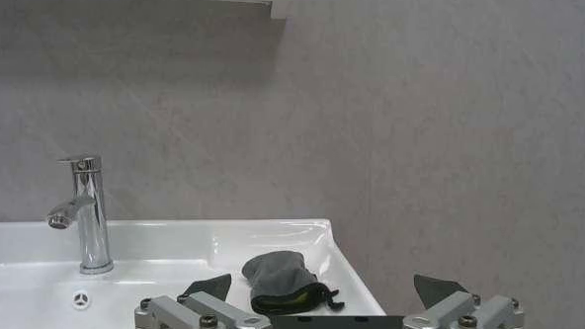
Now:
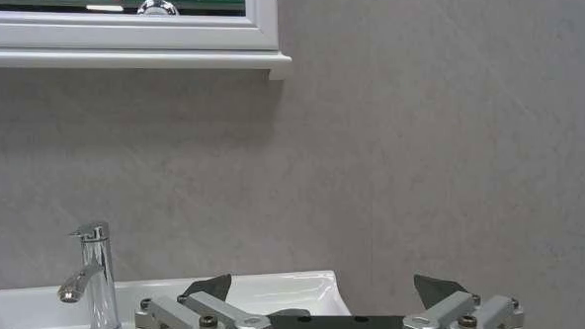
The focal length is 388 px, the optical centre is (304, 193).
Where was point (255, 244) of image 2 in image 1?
[251, 189]
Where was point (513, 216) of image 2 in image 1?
[515, 174]
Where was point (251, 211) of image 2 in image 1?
[248, 155]
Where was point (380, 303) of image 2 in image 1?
[376, 256]
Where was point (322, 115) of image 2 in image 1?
[324, 58]
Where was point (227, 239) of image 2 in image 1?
[222, 182]
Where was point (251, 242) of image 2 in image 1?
[247, 187]
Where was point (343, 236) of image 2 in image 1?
[341, 185]
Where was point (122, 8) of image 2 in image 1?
out of view
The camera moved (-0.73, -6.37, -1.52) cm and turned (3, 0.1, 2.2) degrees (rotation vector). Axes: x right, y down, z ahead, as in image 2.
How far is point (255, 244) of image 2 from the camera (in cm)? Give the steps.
Match in image 1: (251, 189)
Lens distortion: small
Corrected for the turn = (251, 189) rotated by (-3, -0.1, -2.2) degrees = (251, 211)
Parallax in y = 211 - 244 = -33 px
Pixels from centre = 211 - 193 = 18 px
Depth = (focal length × move down - pixels from centre × move ahead) / parallax = (388 × (-6.37) - 18 × (-1.52)) / (-33) = (-2471.56 - (-27.36)) / (-33) = -2444.2 / (-33) = 74.1 cm
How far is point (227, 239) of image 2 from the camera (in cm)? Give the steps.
Match in image 1: (222, 182)
Lens distortion: small
Corrected for the turn = (222, 182) rotated by (-3, -0.1, -2.2) degrees = (221, 205)
Parallax in y = 205 - 239 = -34 px
Pixels from centre = 205 - 193 = 12 px
Depth = (focal length × move down - pixels from centre × move ahead) / parallax = (388 × (-6.37) - 12 × (-1.52)) / (-34) = (-2471.56 - (-18.24)) / (-34) = -2453.32 / (-34) = 72.2 cm
